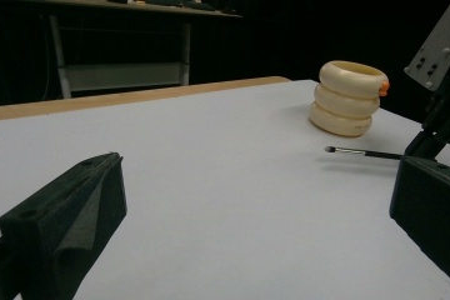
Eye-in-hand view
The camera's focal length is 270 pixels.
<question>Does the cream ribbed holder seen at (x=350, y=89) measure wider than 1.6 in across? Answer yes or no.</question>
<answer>yes</answer>
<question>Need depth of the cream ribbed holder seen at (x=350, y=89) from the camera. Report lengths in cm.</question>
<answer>39</answer>
